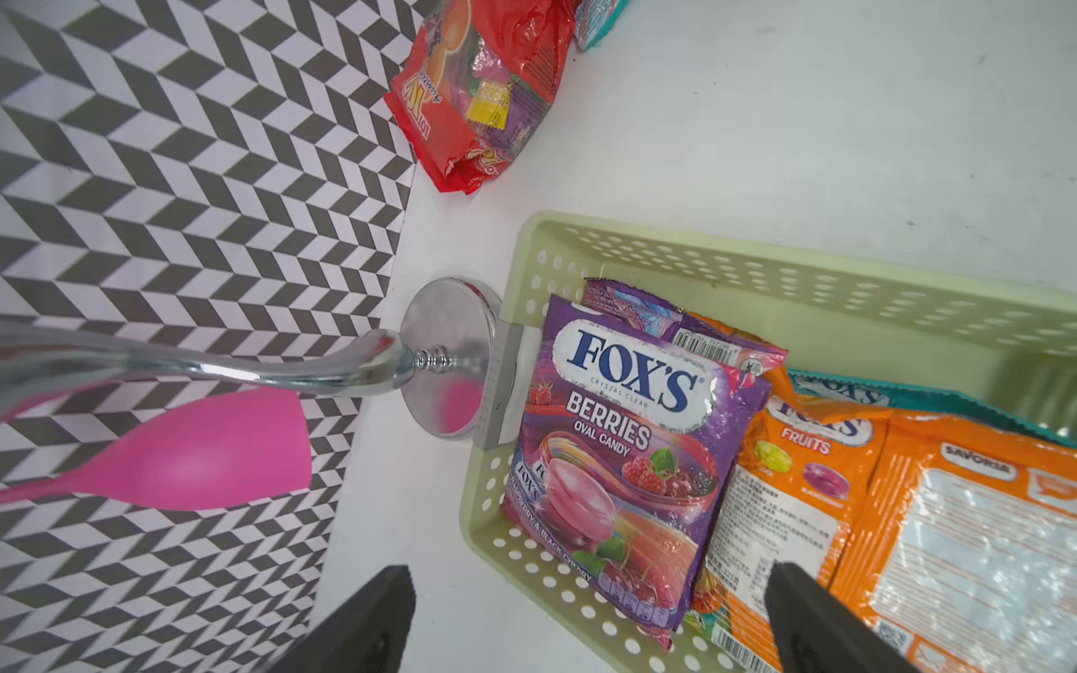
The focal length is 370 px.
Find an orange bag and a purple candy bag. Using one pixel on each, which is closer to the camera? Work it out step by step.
Orange bag: at (955, 571), depth ≈ 14.2 cm
Purple candy bag: at (637, 414), depth ≈ 19.5 cm
Compare the depths: 14.2 < 19.5
Answer: orange bag
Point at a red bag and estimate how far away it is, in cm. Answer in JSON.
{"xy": [469, 99], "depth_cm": 27.8}
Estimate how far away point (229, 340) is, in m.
0.35
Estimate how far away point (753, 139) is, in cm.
23.6
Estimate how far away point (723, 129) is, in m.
0.24
